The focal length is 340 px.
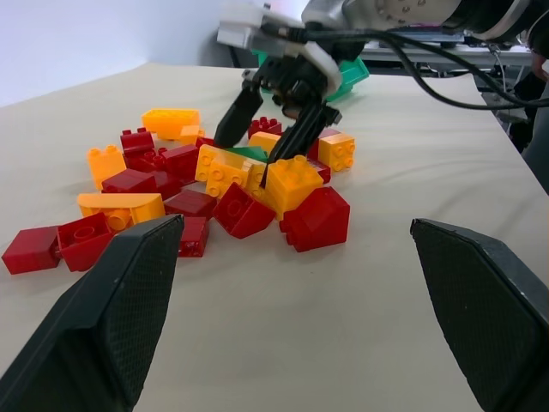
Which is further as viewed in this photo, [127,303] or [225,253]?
[225,253]

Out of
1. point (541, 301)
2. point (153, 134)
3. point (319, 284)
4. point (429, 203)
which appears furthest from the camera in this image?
point (153, 134)

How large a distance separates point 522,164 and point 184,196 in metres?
0.360

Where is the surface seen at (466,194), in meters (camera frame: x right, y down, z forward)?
(0.180, -0.012, 0.315)

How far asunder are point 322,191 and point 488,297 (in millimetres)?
184

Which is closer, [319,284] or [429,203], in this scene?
[319,284]

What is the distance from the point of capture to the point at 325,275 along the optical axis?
22.8 centimetres

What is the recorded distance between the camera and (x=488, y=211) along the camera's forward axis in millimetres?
290

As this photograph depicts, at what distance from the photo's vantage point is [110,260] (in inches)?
2.70

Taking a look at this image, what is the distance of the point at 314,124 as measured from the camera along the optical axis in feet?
0.915

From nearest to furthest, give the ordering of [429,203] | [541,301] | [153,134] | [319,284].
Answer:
[541,301], [319,284], [429,203], [153,134]

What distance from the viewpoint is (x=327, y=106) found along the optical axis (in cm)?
28.3

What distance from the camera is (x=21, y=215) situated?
0.287m

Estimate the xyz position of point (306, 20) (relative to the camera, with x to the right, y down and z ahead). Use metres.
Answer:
(0.027, -0.159, 0.284)

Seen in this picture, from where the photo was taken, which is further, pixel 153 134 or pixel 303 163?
pixel 153 134

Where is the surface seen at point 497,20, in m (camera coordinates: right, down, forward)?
(0.184, -0.154, 0.274)

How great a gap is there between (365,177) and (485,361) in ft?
0.962

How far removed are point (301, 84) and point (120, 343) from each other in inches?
9.66

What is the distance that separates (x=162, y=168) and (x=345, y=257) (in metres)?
0.193

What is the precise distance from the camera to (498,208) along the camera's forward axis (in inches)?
11.61

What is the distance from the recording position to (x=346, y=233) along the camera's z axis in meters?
0.254

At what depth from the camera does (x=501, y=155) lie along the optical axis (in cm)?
38.6

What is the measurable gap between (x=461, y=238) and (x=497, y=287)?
1.4 cm
